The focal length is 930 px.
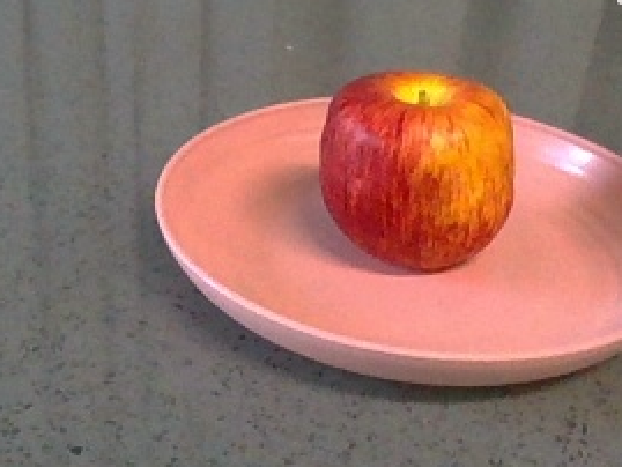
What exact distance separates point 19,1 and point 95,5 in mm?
55

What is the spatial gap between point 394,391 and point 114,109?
0.256 meters

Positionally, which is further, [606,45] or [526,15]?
[526,15]

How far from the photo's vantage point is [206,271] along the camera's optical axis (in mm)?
295

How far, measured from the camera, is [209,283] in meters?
0.289

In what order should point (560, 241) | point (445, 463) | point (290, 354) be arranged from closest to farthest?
point (445, 463) → point (290, 354) → point (560, 241)

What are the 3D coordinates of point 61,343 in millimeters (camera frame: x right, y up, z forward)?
(-83, -37, 301)

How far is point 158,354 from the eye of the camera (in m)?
0.299

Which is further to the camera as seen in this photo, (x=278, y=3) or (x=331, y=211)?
(x=278, y=3)

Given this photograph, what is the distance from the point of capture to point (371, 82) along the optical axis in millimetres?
343

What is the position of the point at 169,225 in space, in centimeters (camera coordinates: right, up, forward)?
(-5.0, 0.3, 32.1)

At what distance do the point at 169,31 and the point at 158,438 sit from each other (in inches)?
15.34

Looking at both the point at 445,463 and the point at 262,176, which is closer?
the point at 445,463

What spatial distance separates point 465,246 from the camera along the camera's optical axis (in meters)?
0.332

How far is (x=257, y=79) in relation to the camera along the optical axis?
0.537 metres

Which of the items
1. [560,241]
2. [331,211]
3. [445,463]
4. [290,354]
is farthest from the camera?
[560,241]

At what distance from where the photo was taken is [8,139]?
0.440m

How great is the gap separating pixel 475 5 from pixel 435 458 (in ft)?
1.596

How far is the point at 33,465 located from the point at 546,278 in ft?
0.644

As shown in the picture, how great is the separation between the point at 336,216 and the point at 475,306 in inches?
2.31

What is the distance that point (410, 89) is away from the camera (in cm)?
33.8

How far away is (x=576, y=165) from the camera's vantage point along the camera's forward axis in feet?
1.316

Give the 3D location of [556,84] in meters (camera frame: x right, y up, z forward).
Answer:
(0.141, 0.087, 0.556)
